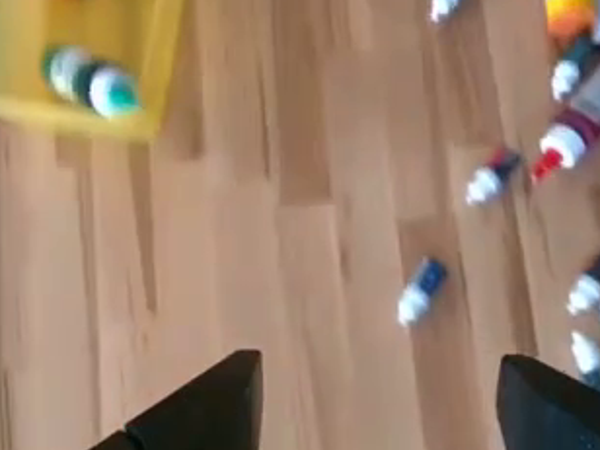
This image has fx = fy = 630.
Question: How far from the camera would you say the surface at (262,299) is?
Answer: about 457 mm

Question: What distance separates the surface at (390,299) from the camera?
Answer: about 450 mm

Question: What's the straight distance from the surface at (431,78) over to the surface at (534,141)?
Answer: about 92 mm

Question: Is the surface at (121,394) nearer than 1000 mm to the camera or not? Answer yes or no.
Answer: yes

Question: Looking at this photo, what's the depth of the surface at (431,78)?
Answer: about 491 mm

Question: Tell me the distance from the viewpoint to the surface at (534,141).
Answer: about 471 mm

Question: How far is the surface at (390,299) located from the surface at (240,330)?
Answer: about 110 mm

Question: From this vantage point, how far off is the surface at (4,371)?
Answer: about 457 mm

